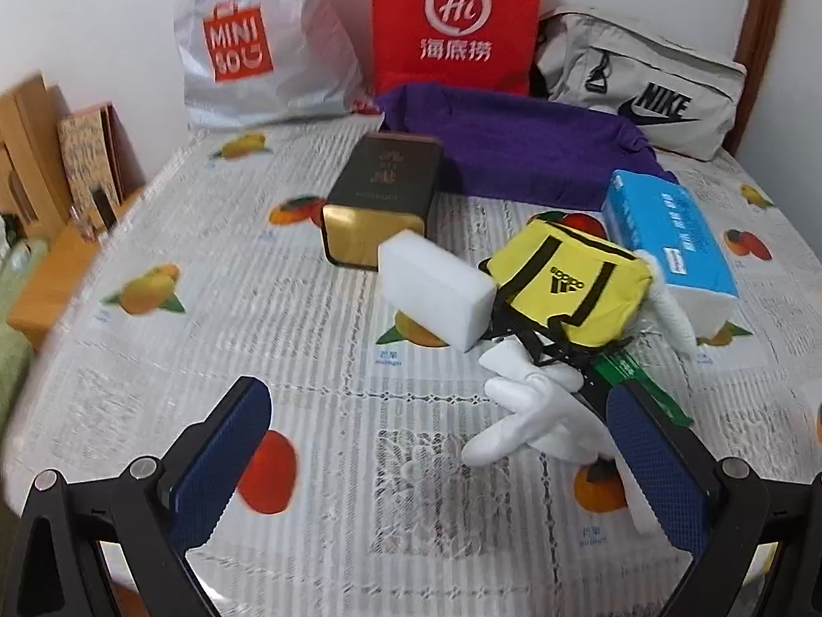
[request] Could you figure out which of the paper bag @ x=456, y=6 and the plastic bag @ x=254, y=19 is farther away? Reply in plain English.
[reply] Of the two, the paper bag @ x=456, y=6 and the plastic bag @ x=254, y=19, the farther is the paper bag.
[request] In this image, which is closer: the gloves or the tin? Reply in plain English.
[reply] Out of the gloves and the tin, closest to the camera is the gloves.
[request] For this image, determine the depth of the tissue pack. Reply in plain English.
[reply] From the viewpoint of this photo, the tissue pack is 11.6 inches away.
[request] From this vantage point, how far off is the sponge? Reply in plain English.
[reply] From the look of it, the sponge is 10.2 inches from the camera.
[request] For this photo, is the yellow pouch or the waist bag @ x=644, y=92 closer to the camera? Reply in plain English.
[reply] Of the waist bag @ x=644, y=92 and the yellow pouch, the one nearer the lens is the yellow pouch.
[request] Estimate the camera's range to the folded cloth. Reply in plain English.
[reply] Measured from the camera, the folded cloth is 18.9 inches away.
